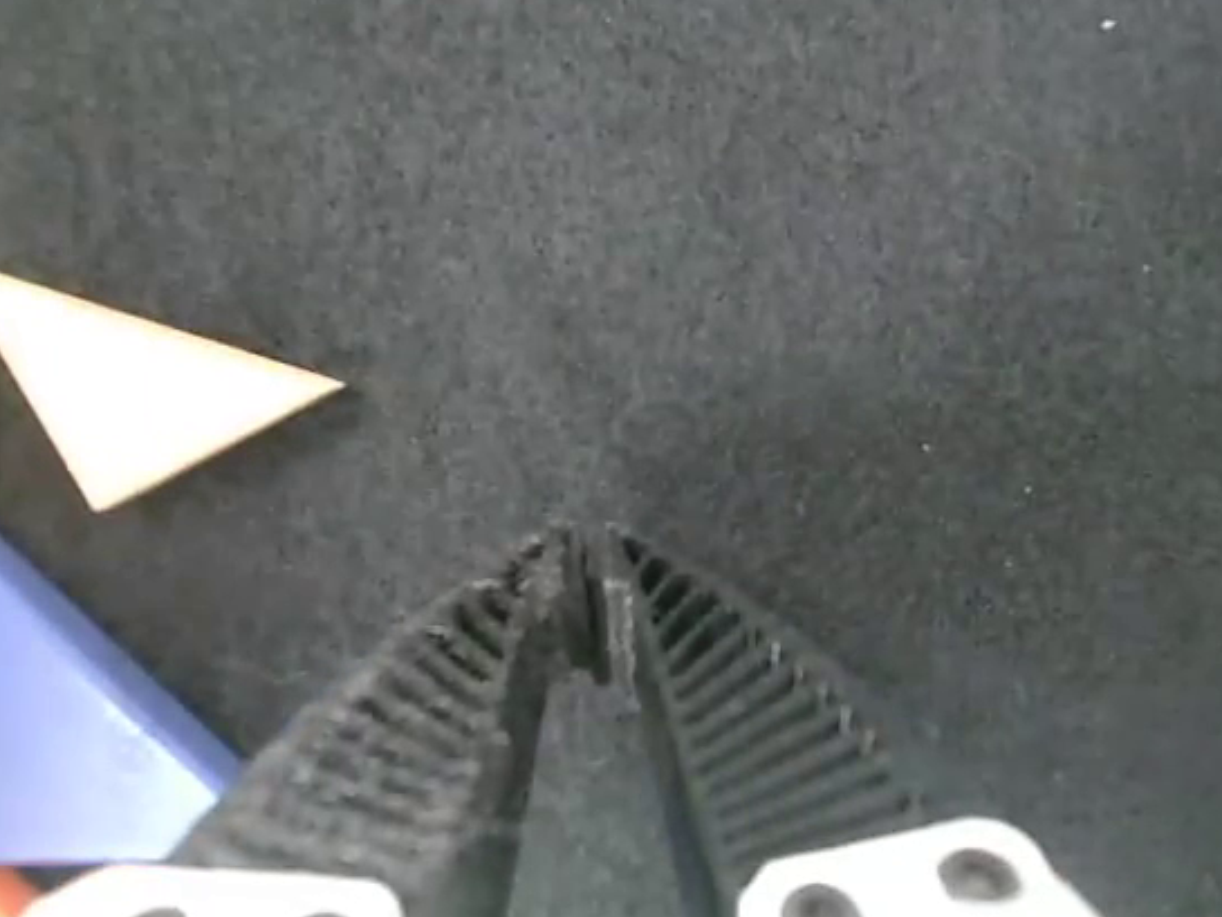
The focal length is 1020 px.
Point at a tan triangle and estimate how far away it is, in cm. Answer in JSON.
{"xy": [122, 402], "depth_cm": 13.2}
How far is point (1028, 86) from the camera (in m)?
0.135
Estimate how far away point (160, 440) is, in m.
0.133
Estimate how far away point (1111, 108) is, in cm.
13.4
